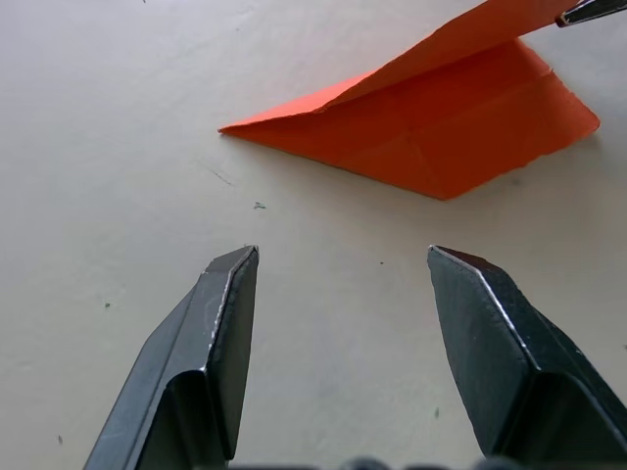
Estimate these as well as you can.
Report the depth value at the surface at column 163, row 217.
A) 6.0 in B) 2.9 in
A)
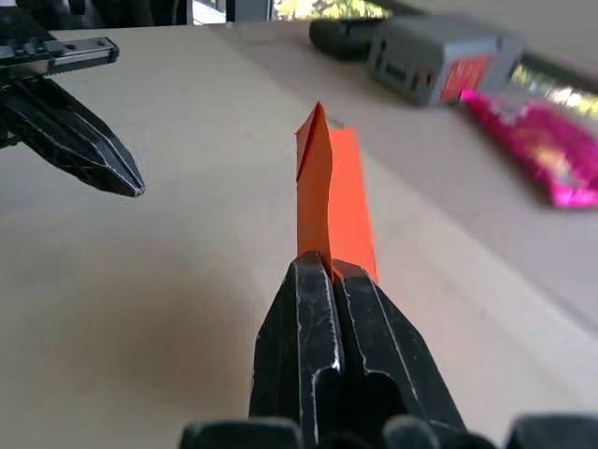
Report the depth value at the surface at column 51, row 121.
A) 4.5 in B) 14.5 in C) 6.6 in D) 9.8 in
C)
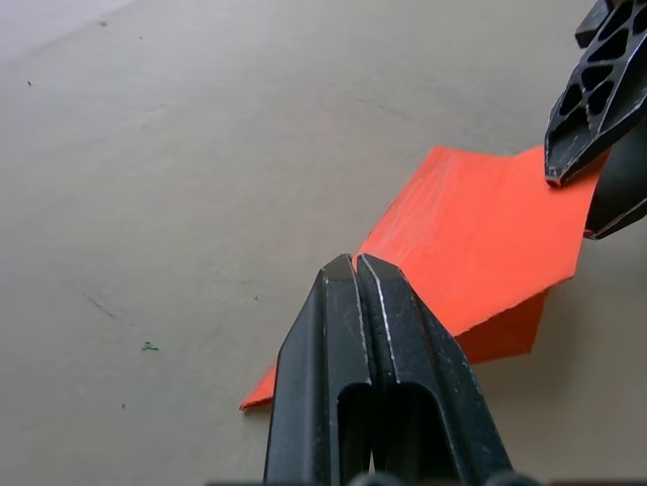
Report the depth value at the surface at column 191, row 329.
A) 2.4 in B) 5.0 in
B)
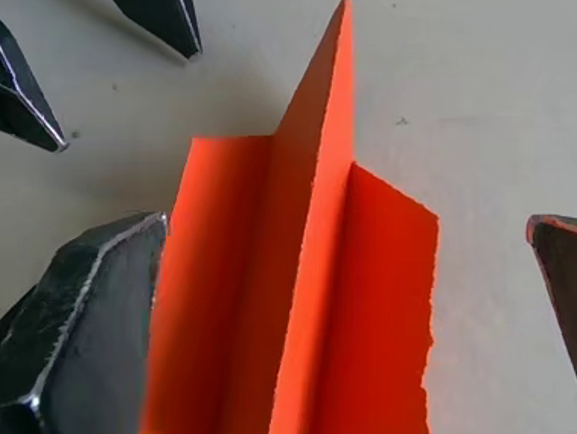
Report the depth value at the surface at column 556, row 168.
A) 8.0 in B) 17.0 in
A)
